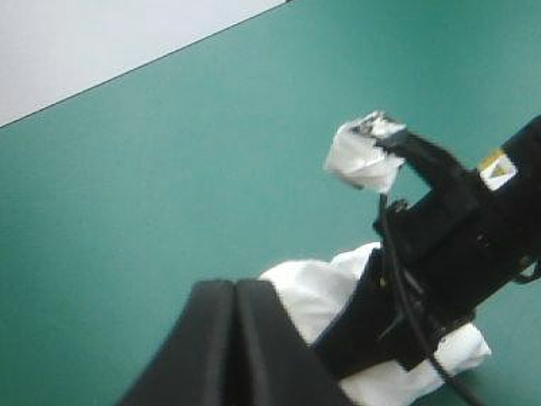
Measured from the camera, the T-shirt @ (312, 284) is 560 millimetres away.
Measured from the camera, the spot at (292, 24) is 730 millimetres away.
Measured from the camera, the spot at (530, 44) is 696 millimetres away.
